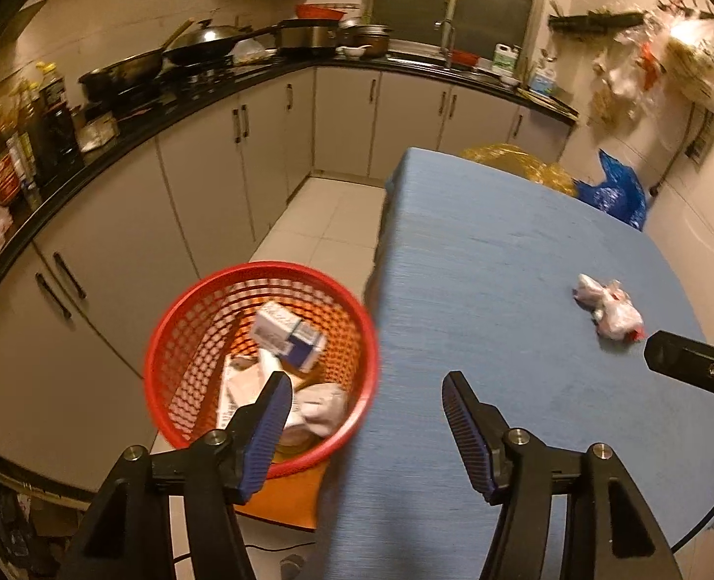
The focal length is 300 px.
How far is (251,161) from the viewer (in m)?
1.070

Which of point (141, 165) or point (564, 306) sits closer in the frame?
point (564, 306)

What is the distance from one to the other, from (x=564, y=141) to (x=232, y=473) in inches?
74.78

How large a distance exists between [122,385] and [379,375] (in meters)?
0.767

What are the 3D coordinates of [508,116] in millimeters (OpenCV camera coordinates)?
(792, -931, 1271)

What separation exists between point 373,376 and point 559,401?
0.185 m

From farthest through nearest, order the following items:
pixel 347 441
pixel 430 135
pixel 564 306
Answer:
pixel 430 135 → pixel 564 306 → pixel 347 441

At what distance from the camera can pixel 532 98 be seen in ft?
3.835

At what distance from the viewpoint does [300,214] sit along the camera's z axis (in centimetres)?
156.9

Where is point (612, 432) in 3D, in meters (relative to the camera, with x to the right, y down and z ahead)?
(0.261, 0.145, 0.202)

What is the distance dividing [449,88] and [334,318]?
59.59 inches

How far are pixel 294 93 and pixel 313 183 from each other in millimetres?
653

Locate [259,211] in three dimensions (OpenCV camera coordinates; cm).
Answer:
(-43.7, -35.5, 128.4)

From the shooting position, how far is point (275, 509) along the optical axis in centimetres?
28.8

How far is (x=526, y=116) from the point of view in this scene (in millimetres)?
1234

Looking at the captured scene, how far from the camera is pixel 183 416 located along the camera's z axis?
0.737 ft

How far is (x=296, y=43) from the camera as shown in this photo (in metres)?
1.192

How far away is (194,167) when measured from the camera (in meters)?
0.744

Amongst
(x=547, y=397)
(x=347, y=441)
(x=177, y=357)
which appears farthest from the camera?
(x=177, y=357)

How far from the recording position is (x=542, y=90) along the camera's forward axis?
53.23 inches

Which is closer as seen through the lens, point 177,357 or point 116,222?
point 177,357

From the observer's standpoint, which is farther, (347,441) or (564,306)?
(564,306)

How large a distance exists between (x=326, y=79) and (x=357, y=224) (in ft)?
2.762
